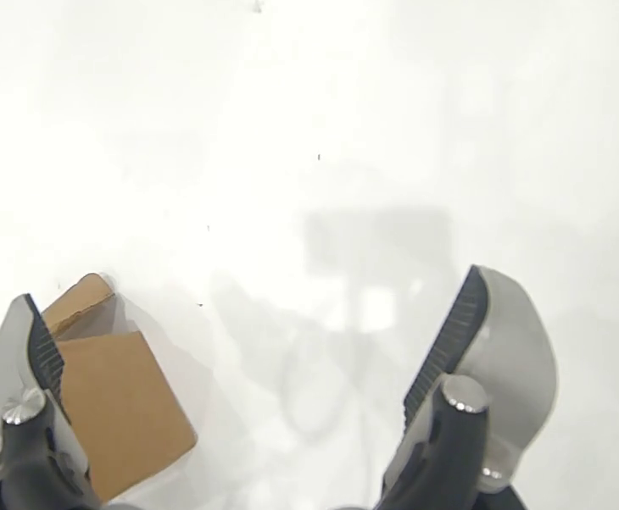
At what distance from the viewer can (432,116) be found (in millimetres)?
223

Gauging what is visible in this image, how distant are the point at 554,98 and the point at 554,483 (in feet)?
0.58

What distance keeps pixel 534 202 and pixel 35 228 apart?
0.32 meters

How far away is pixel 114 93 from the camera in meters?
0.27

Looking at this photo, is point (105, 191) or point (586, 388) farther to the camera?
point (105, 191)

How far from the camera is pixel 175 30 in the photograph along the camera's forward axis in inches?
10.47

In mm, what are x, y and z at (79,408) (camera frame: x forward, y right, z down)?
(178, -108, 75)

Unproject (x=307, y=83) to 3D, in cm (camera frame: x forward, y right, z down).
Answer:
(24.1, 0.1, -10.0)

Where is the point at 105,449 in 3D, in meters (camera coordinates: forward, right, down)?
(0.179, -0.096, 0.095)

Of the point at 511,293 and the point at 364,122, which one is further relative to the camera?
the point at 364,122

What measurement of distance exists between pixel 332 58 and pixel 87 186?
0.18 meters

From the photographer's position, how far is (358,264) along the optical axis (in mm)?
224

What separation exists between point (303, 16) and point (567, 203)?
17.2 centimetres

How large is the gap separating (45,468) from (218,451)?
18.7 centimetres

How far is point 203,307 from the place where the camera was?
241mm

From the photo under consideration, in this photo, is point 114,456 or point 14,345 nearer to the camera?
point 14,345

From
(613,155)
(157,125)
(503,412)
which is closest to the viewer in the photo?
(503,412)

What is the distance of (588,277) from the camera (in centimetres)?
20.2

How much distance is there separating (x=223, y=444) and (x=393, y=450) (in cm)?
9.3

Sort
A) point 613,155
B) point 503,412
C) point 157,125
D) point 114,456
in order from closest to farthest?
point 503,412, point 114,456, point 613,155, point 157,125

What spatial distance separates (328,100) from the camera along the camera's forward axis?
23.7cm

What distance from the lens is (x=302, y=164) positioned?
0.24 metres

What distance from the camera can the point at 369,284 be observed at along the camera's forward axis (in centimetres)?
22.2
